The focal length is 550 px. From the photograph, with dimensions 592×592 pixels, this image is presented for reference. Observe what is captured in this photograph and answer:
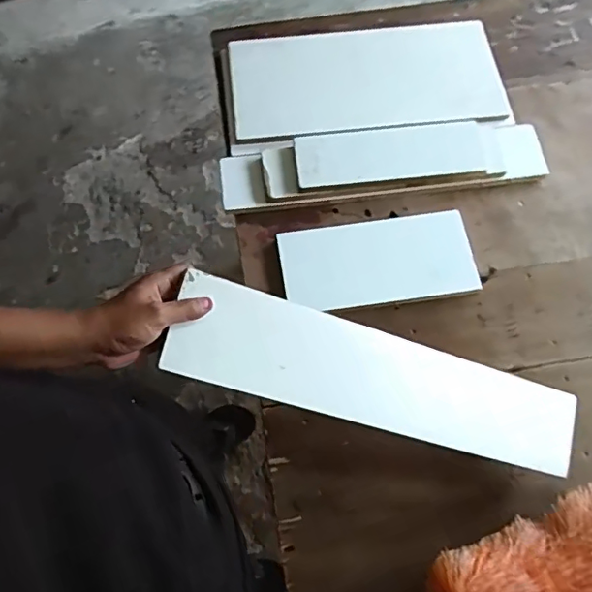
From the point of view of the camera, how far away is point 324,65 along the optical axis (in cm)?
99.2

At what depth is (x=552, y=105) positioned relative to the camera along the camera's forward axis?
102.0 cm

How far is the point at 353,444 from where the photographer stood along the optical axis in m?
0.79

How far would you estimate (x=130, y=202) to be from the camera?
185.3 cm

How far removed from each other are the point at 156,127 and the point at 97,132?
23.9cm

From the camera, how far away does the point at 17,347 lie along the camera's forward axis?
1.581 feet

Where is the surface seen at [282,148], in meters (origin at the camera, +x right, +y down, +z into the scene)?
(-0.024, -0.250, 0.936)

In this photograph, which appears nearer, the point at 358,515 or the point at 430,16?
the point at 358,515

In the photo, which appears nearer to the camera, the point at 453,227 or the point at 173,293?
the point at 173,293

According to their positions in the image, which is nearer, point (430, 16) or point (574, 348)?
point (574, 348)

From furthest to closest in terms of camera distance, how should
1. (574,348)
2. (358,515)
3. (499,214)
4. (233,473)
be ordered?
(233,473) > (499,214) > (574,348) > (358,515)

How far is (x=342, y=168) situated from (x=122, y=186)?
1174 mm

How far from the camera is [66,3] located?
2094 millimetres

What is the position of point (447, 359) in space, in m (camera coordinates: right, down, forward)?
(0.187, 0.079, 0.684)

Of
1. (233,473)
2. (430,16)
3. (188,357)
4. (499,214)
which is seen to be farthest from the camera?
(233,473)

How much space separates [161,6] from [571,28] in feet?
5.33

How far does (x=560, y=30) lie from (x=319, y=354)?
0.89m

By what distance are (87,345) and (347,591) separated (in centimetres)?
46.6

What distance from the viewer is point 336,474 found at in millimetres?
779

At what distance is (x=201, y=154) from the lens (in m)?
1.91

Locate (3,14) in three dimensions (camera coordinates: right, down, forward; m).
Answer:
(-1.129, -1.087, 2.100)

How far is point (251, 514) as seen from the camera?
1.46 metres

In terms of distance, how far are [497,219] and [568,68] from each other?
37.3cm
